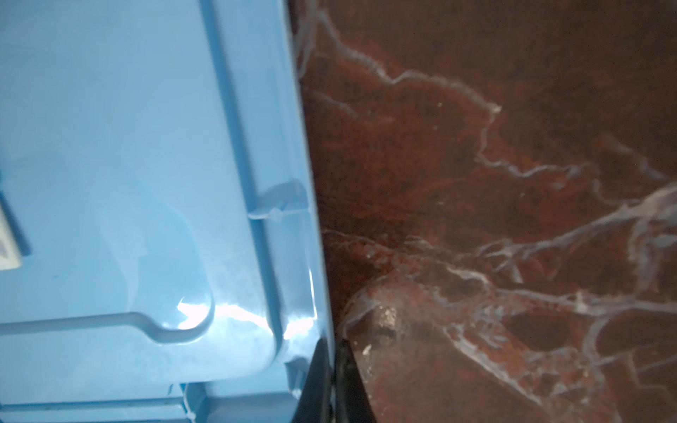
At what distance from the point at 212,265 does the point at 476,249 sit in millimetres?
92

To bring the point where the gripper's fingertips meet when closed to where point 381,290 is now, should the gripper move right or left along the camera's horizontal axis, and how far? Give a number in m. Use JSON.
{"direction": "right", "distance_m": 0.021}

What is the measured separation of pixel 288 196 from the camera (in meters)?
0.078

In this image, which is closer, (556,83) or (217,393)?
(556,83)

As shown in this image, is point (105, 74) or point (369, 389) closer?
point (105, 74)

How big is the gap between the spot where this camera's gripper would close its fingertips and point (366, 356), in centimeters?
1.7

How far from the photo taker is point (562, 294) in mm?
84

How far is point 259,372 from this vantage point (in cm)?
9.6

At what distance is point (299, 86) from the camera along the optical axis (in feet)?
0.237

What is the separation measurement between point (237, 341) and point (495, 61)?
120 mm

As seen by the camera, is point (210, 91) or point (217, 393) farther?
point (217, 393)

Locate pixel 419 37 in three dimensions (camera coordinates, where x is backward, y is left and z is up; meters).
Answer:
(-0.067, -0.025, 0.046)

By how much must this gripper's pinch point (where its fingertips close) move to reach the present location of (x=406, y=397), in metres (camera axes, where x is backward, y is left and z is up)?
(-0.008, -0.034, -0.024)

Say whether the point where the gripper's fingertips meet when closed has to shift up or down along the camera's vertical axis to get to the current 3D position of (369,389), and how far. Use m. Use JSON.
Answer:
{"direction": "down", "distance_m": 0.021}

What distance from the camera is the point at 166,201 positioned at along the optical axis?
0.080 metres

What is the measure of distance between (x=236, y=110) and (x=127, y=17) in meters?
0.036

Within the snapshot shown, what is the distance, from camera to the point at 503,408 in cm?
10.0

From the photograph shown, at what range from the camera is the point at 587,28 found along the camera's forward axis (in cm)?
6.3

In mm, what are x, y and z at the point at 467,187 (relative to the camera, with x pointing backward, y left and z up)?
(-77, -44, 8)

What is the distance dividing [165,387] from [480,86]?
15.6 centimetres

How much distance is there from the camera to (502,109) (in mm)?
70

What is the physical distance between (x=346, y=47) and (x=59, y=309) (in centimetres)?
14.2

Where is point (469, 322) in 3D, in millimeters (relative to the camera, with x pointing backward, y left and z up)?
(-90, -53, -39)

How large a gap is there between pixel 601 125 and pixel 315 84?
0.275ft

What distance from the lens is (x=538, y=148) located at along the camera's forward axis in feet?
0.236
